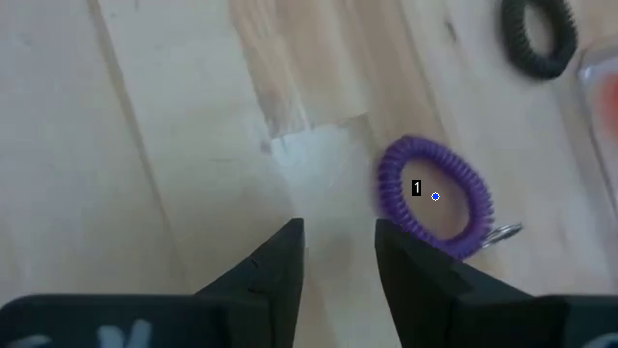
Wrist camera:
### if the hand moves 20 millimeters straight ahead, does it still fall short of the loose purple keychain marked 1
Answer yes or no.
yes

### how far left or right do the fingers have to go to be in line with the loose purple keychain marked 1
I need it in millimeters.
right 45 millimeters

